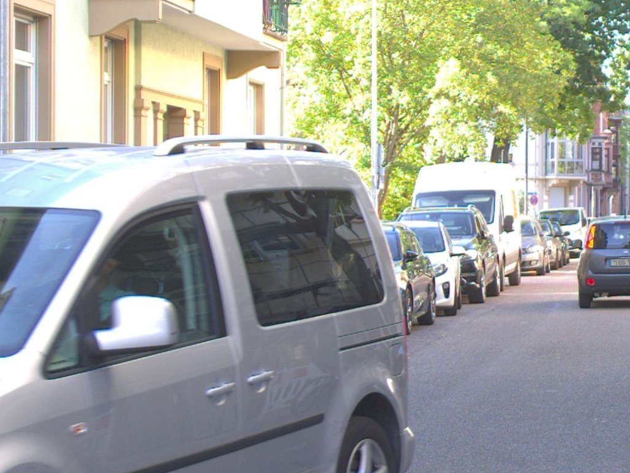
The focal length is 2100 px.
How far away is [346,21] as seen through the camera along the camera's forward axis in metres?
59.5

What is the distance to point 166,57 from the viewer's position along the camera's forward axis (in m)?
31.3

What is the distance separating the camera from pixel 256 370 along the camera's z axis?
8.06 meters

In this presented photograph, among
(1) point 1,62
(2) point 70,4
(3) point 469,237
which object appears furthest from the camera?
(3) point 469,237

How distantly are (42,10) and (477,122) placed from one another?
39.6 meters

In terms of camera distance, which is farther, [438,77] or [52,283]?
[438,77]

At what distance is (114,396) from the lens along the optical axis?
7.16m

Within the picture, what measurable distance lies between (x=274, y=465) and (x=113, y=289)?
3.03ft

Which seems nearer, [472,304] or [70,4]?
[70,4]

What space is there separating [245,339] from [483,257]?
2908cm

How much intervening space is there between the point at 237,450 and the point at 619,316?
77.1ft

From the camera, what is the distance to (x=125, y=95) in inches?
1189

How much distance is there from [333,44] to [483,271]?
24.2 metres

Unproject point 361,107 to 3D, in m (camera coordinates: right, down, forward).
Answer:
(1.40, -3.84, 62.91)

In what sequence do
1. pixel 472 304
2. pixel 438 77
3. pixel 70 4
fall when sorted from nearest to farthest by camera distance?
pixel 70 4, pixel 472 304, pixel 438 77

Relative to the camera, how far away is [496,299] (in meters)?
37.0

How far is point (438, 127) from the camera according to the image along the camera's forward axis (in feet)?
195

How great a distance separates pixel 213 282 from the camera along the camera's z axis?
329 inches

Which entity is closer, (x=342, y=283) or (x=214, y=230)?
(x=214, y=230)

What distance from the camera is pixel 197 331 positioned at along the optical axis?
734 centimetres

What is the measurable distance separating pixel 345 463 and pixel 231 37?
26.3m

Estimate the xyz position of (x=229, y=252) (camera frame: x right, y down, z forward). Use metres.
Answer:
(-0.34, 0.06, 8.25)

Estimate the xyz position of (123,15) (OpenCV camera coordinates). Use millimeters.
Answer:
(-2582, -2965, 28432)
